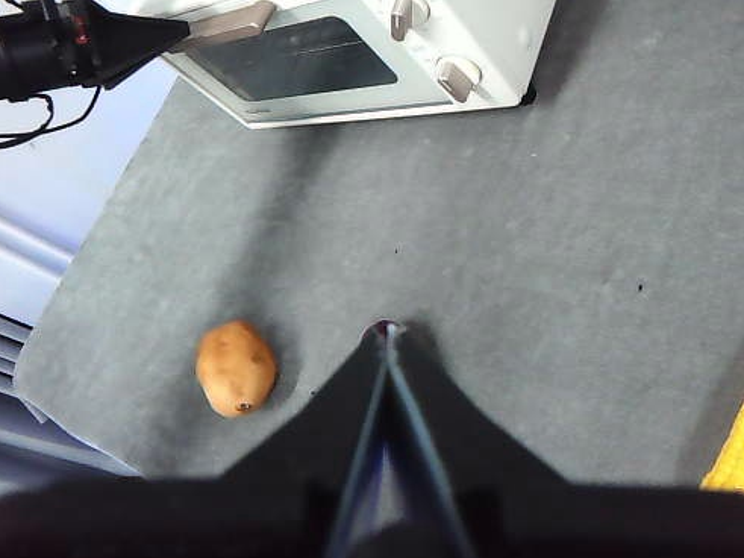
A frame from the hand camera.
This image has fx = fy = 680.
Query: If the potato were pushed sideways toward the image's nearest edge, would it go left or right?
Result: left
Query: If this photo were printed as a transparency, would the potato appear on the right or left when viewed face-down?
Result: right
